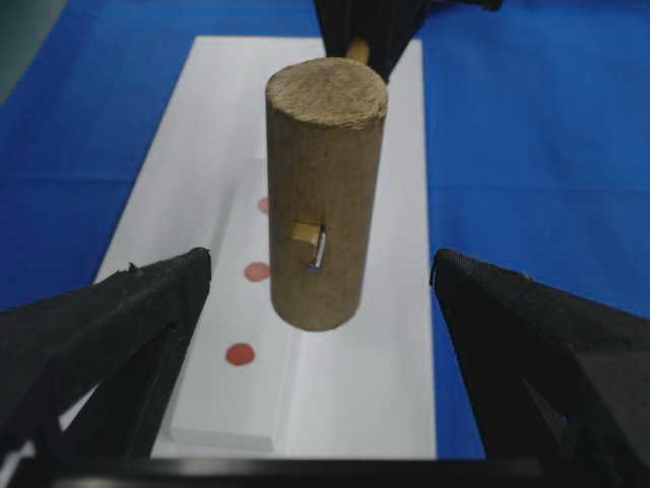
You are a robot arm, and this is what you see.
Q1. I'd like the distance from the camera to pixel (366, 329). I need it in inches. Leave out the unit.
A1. 16.3

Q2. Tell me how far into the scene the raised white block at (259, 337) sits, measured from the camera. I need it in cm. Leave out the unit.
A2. 38.8

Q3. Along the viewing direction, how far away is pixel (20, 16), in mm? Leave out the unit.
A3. 647

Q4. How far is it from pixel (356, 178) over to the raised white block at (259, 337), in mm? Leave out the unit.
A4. 186

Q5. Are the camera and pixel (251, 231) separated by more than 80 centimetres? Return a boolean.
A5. false

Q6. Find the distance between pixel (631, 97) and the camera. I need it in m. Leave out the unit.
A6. 0.581

